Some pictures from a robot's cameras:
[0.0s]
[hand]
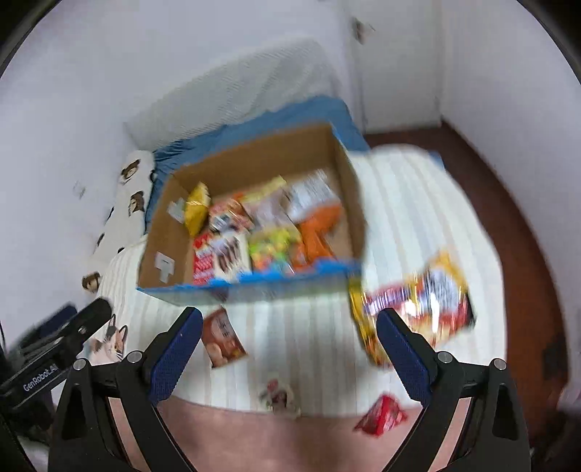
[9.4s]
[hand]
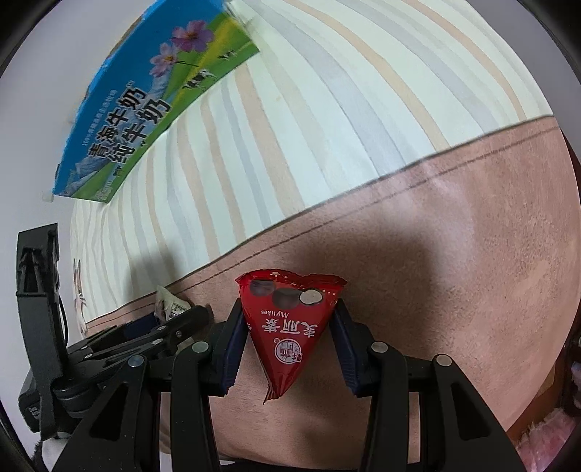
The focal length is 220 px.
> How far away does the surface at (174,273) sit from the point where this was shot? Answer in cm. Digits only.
18.7
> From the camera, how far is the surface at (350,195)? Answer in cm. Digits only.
12.9
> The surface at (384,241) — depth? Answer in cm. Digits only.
12.0
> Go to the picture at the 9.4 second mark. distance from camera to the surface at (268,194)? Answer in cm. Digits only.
14.9
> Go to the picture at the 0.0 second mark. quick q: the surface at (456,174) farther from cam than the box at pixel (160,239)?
Yes.
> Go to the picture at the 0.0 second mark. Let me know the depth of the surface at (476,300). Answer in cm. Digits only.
23.7
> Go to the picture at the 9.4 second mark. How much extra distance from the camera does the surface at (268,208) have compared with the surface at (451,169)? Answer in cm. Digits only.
4.6
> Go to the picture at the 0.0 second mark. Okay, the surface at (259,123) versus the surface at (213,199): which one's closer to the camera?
surface at (213,199)
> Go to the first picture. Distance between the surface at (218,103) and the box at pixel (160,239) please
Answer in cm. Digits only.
130.3
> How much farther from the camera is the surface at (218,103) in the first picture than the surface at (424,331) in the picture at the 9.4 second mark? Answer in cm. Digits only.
112.7
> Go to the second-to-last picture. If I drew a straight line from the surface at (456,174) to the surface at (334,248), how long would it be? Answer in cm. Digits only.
152.5
